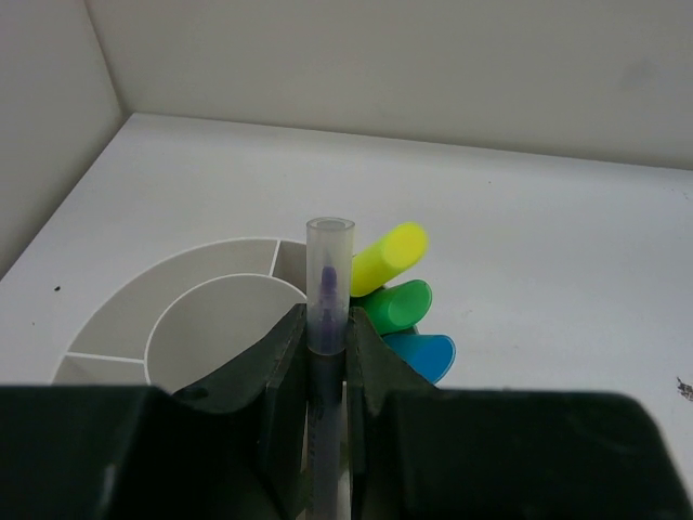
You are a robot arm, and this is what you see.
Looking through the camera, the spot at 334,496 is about 140 mm away.
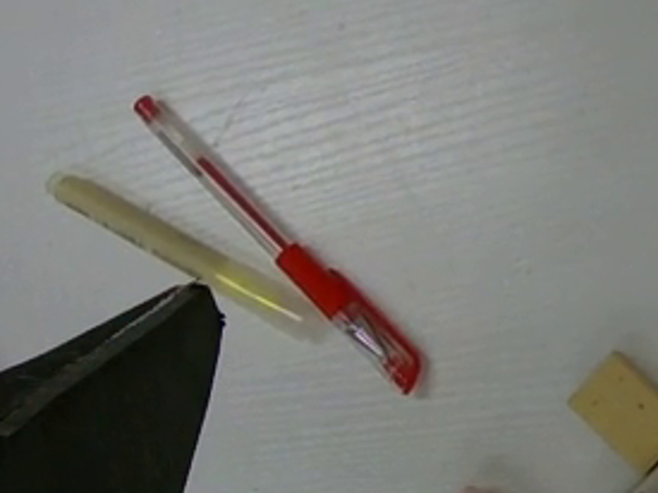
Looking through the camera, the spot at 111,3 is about 375 mm away.
